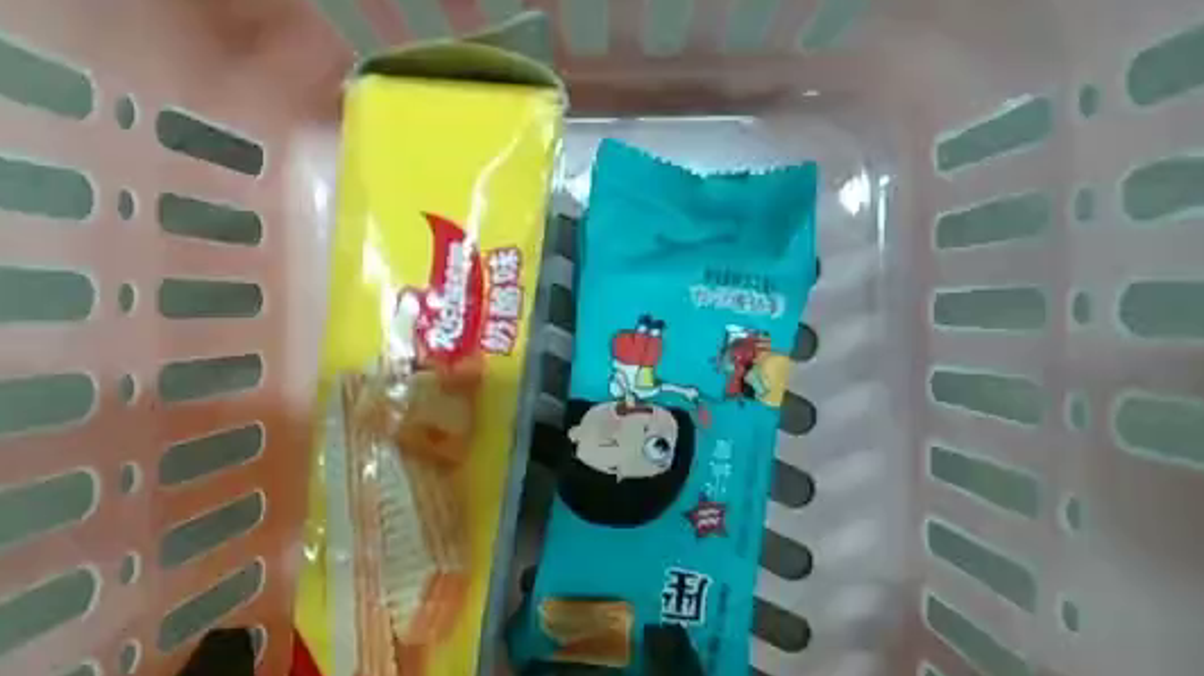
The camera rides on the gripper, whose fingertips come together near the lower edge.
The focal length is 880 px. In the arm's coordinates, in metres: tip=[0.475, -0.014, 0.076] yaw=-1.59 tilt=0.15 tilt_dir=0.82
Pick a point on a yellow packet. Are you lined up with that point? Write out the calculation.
Yellow packet: pixel (420, 475)
Where the gripper would land: (453, 649)
Gap right in the image ≈ 0.000 m
Gap up in the image ≈ 0.035 m
Image right, in the arm's axes = (cos(yaw), sin(yaw)) = (cos(-1.59), sin(-1.59)) = (-0.019, -1.000)
Image up, in the arm's axes = (-sin(yaw), cos(yaw)) = (1.000, -0.019)
Move = gap right × image right + gap up × image up = 0.000 × (-0.019, -1.000) + 0.035 × (1.000, -0.019) = (0.035, -0.001) m
Goal = tip + move = (0.475, -0.014) + (0.035, -0.001) = (0.510, -0.015) m
Length of the move = √(0.035² + (-0.001)²) = 0.035 m
Lined up (within 0.02 m)? 0.035 ≥ 0.02, so no
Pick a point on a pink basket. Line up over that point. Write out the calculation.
Pink basket: pixel (48, 64)
Where the gripper would land: (453, 649)
Gap right in the image ≈ -0.058 m
Gap up in the image ≈ 0.099 m
Image right, in the arm's axes = (cos(yaw), sin(yaw)) = (cos(-1.59), sin(-1.59)) = (-0.019, -1.000)
Image up, in the arm's axes = (-sin(yaw), cos(yaw)) = (1.000, -0.019)
Move = gap right × image right + gap up × image up = -0.058 × (-0.019, -1.000) + 0.099 × (1.000, -0.019) = (0.100, 0.056) m
Goal = tip + move = (0.475, -0.014) + (0.100, 0.056) = (0.575, 0.042) m
Length of the move = √(0.100² + 0.056²) = 0.115 m
Lined up already (within 0.02 m)? 0.115 ≥ 0.02, so no
